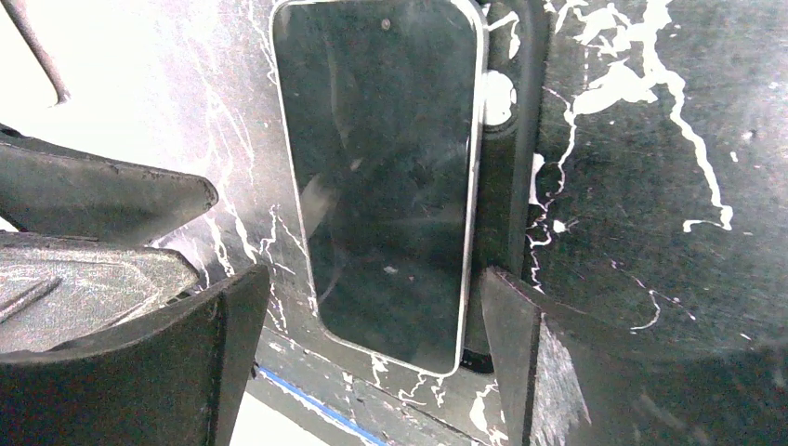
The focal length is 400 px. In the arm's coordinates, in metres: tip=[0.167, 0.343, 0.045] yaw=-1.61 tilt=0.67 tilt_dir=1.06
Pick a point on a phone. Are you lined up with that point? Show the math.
Phone: at (381, 59)
Going straight down, the gripper lands at: (399, 251)
Error right in the picture ≈ -0.008 m
Error up in the picture ≈ 0.072 m
Picture right, in the arm's axes = (cos(yaw), sin(yaw)) = (cos(-1.61), sin(-1.61)) = (-0.039, -0.999)
Picture up, in the arm's axes = (-sin(yaw), cos(yaw)) = (0.999, -0.039)
Move = error right * picture right + error up * picture up = -0.008 * (-0.039, -0.999) + 0.072 * (0.999, -0.039) = (0.072, 0.005) m
New position = tip + move = (0.167, 0.343) + (0.072, 0.005) = (0.239, 0.348) m
Distance to move = sqrt(0.072^2 + 0.005^2) = 0.072 m
Lined up (within 0.02 m)? 0.072 >= 0.02, so no
